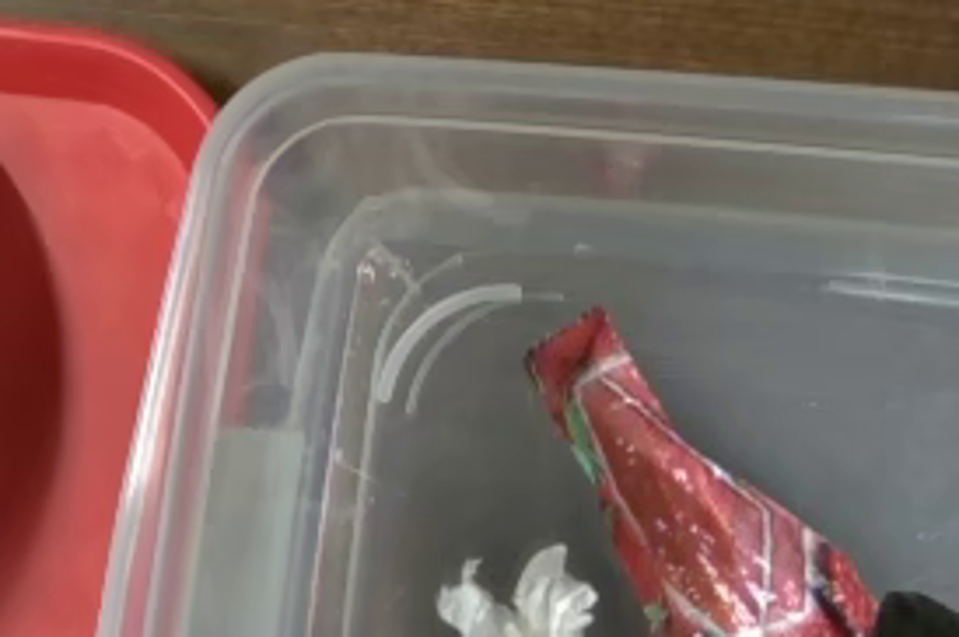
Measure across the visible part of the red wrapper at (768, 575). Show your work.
True span ≈ 3.8 cm
Edge pixels: (648, 621), (835, 550)
Apparent span = √((835 - 648)² + (621 - 550)²) = 200 px
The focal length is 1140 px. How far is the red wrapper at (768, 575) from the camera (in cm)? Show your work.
Distance = focal length · true span / apparent span = 1140 · 3.8 / 200 = 21.7 cm
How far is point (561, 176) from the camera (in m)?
0.176
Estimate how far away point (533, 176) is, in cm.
17.8
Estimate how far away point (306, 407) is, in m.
0.238
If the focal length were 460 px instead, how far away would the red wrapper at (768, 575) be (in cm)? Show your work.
Distance = focal length · true span / apparent span = 460 · 3.8 / 200 = 8.7 cm
